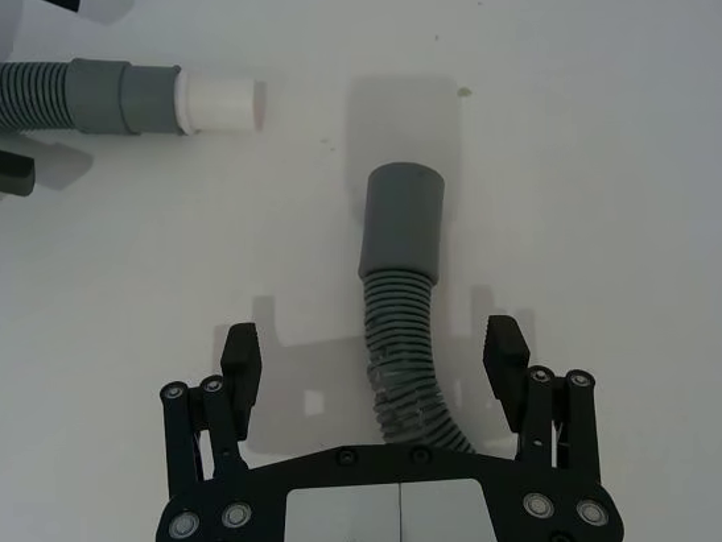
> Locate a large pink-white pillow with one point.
I can't answer that: there isn't a large pink-white pillow in the photo.
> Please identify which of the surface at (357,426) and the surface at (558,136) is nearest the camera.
the surface at (357,426)
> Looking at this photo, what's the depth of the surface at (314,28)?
approximately 25.0 cm
